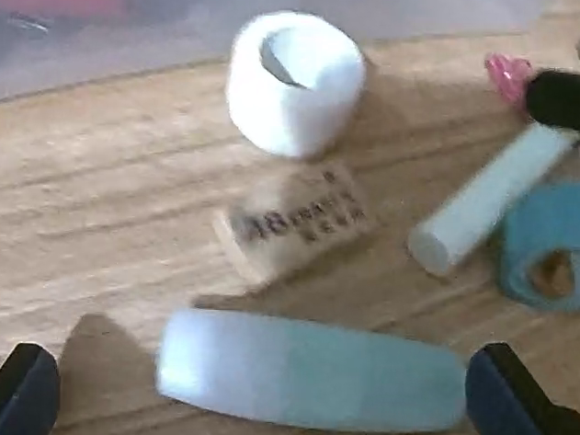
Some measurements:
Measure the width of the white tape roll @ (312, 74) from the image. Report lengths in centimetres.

approx. 3.6 centimetres

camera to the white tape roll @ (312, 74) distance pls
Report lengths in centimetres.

approx. 16.2 centimetres

